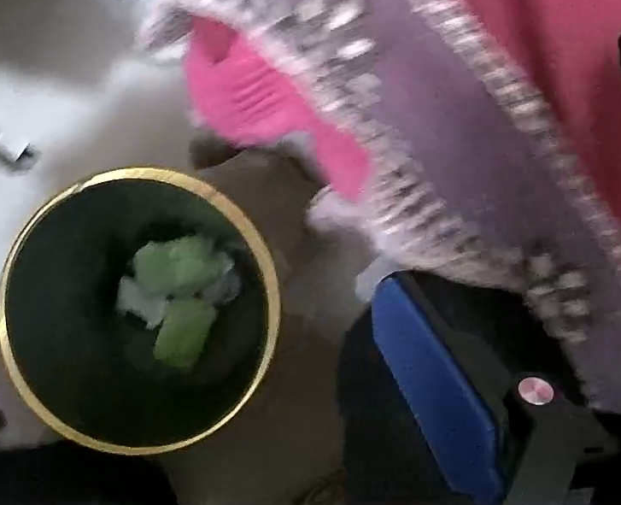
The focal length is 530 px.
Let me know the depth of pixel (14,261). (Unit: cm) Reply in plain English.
The range from the camera to pixel (14,261) is 39.9 cm.
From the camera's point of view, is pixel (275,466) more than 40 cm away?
Yes
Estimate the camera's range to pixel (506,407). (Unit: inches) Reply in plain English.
In this image, the depth of pixel (506,407) is roughly 3.2 in.
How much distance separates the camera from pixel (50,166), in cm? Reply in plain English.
The distance between the lens and pixel (50,166) is 65.9 cm.
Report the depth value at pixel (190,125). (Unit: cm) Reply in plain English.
From the viewpoint of this photo, pixel (190,125) is 67.7 cm away.
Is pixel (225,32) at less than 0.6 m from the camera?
Yes
